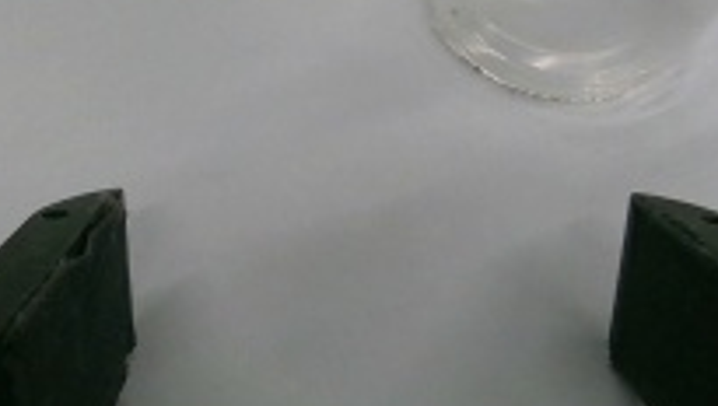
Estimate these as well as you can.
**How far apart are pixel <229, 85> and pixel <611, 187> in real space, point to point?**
6.1cm

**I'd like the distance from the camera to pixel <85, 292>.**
7.4cm

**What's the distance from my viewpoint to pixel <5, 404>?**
5.8cm

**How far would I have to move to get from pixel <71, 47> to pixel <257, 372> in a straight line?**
6.4cm

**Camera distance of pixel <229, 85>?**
12.2cm

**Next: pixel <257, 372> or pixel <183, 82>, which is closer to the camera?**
pixel <257, 372>

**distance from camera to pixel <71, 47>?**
12.3cm

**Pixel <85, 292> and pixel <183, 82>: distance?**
5.5cm

